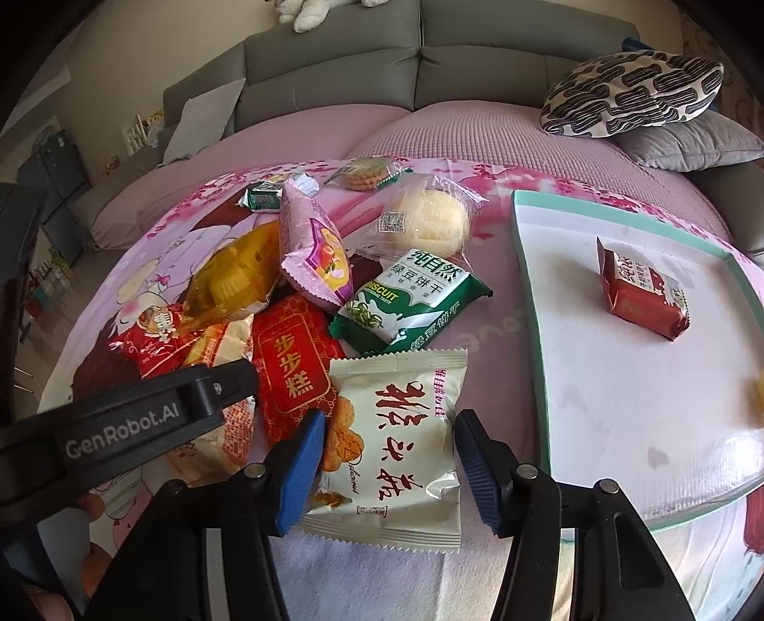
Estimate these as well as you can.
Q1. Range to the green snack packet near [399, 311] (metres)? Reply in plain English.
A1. The distance between the lens and the green snack packet near [399, 311] is 0.145 metres.

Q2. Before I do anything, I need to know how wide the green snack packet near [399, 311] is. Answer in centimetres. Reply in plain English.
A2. The green snack packet near [399, 311] measures 4.6 centimetres across.

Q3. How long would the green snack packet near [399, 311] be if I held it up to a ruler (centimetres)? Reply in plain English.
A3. The actual length of the green snack packet near [399, 311] is close to 7.4 centimetres.

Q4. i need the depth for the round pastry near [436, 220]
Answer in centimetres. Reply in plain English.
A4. The estimated depth of the round pastry near [436, 220] from the camera is 17.7 centimetres.

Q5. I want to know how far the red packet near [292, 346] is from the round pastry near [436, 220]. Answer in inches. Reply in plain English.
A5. The round pastry near [436, 220] lies at a distance from the red packet near [292, 346] of about 4.6 inches.

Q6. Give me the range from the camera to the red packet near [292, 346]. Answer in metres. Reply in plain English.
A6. The red packet near [292, 346] is at a depth of 0.161 metres.

